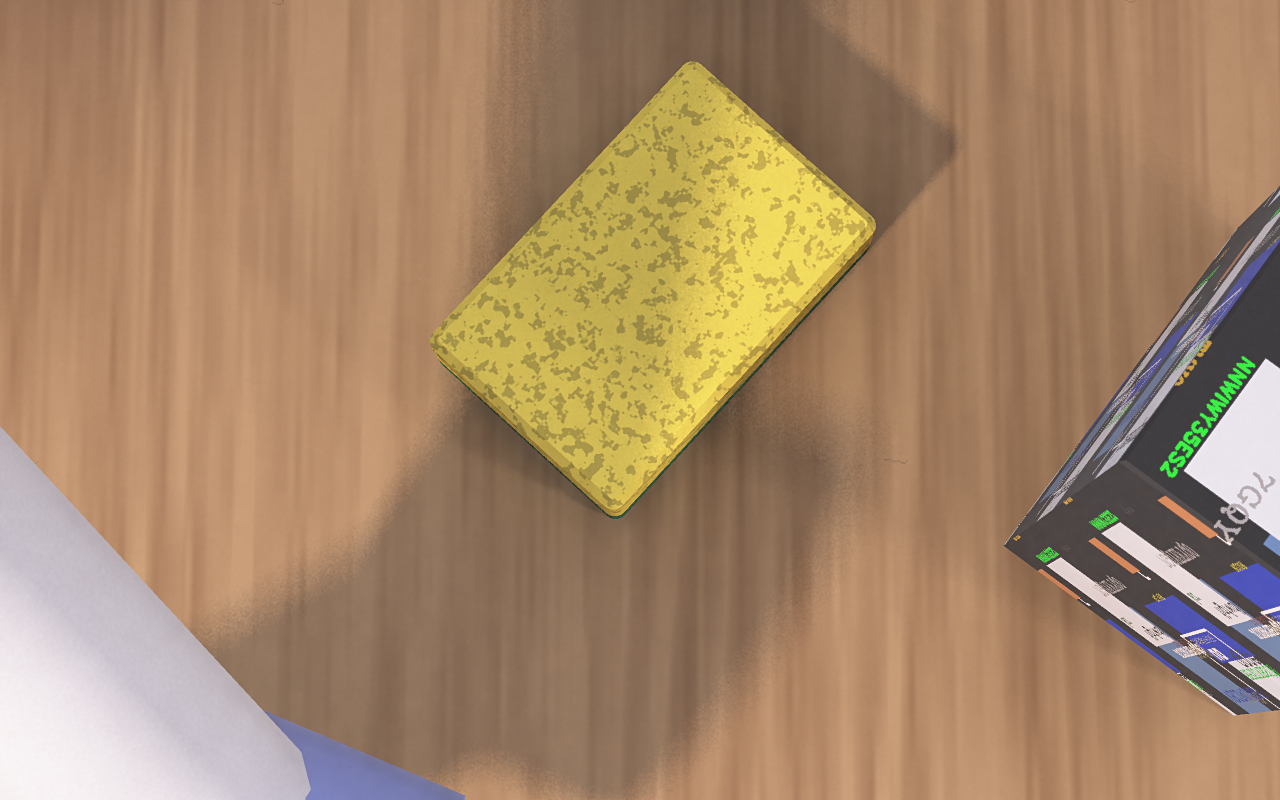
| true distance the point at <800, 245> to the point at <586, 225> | 5 centimetres |
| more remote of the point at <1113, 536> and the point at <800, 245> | The point at <800, 245> |
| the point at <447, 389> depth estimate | 65 centimetres |
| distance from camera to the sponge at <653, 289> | 62 centimetres |
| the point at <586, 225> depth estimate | 63 centimetres |
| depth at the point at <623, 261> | 62 centimetres |
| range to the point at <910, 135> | 65 centimetres |
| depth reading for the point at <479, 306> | 62 centimetres |
